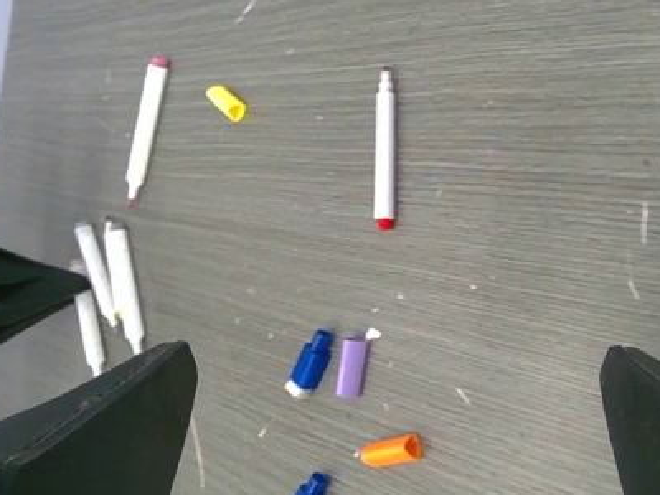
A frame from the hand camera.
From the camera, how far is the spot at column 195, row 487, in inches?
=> The depth is 18.6 inches.
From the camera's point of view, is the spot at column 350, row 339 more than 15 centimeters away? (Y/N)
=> Y.
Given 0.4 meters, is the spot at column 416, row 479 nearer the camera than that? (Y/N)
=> Y.
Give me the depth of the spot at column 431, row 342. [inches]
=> 13.4 inches from the camera.
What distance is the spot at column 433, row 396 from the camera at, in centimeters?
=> It's roughly 33.6 centimeters from the lens.
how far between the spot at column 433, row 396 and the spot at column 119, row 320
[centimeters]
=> Roughly 30.8 centimeters in a straight line.
